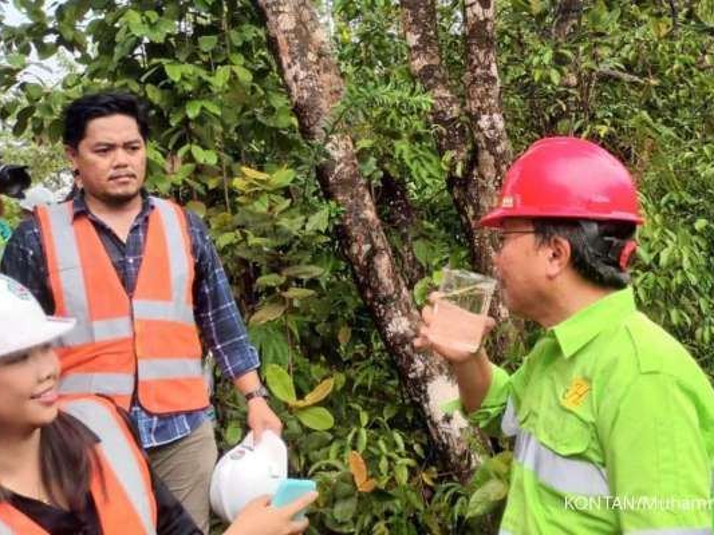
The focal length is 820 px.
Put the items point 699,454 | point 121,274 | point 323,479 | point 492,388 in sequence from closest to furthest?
point 699,454 → point 492,388 → point 121,274 → point 323,479

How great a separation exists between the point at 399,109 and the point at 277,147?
0.55 m

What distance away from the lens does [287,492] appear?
1.73 meters

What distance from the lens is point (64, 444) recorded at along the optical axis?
5.14 ft

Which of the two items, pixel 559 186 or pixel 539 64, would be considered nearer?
pixel 559 186

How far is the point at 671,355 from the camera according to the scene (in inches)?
60.2

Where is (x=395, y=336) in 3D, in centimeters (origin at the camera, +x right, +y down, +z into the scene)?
(15, 27, 317)

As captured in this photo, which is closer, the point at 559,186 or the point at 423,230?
the point at 559,186

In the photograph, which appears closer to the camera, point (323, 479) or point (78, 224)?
point (78, 224)

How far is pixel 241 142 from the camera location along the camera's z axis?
351 centimetres

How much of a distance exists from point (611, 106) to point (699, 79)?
1.60 feet

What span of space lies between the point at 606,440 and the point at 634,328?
0.23 meters

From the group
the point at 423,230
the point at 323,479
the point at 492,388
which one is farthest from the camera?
the point at 423,230

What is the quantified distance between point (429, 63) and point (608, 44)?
104cm

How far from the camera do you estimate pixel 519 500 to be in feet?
5.69

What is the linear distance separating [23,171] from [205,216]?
1041 mm

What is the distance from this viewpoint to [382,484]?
3.00 meters

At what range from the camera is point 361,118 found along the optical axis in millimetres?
3404

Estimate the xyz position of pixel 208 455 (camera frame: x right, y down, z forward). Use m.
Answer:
(-0.46, 0.58, 2.55)

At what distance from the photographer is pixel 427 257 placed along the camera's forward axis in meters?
3.54

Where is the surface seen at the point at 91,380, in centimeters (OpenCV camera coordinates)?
(-76, 33, 235)

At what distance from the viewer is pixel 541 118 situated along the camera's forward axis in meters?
4.02

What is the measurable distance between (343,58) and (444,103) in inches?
41.1
